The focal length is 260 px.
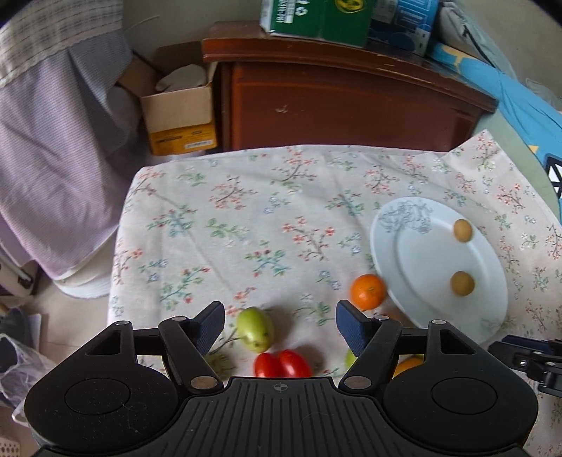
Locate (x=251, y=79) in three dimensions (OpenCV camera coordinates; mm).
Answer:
(-36, -193, 265)

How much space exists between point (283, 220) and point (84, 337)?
1.791 feet

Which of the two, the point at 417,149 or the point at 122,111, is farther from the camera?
the point at 417,149

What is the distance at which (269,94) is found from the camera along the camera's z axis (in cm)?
28.6

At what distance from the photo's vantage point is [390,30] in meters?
0.38

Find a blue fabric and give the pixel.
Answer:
[527, 98]

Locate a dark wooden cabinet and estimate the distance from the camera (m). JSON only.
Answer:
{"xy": [351, 98], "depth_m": 0.307}

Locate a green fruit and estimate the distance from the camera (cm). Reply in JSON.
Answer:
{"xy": [255, 328], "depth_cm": 18.6}

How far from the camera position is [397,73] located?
26.4 cm

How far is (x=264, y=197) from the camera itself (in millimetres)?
305

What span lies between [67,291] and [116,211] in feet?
1.00

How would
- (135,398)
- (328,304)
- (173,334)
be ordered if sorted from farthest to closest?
(328,304) > (173,334) > (135,398)

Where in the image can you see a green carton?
[316, 17]

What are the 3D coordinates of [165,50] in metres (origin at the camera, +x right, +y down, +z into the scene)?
(-0.297, -0.492, 0.486)

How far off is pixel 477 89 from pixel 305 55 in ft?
1.01

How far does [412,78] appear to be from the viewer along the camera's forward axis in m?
0.27

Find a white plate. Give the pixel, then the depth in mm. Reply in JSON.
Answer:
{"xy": [415, 260], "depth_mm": 264}

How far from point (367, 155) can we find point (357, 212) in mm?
120

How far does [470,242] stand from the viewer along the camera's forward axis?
288mm

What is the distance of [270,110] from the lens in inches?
12.05

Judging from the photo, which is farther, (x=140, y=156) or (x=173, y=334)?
(x=140, y=156)

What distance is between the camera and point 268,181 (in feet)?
1.04

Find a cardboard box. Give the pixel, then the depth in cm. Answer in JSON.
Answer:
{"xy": [179, 116], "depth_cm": 39.2}
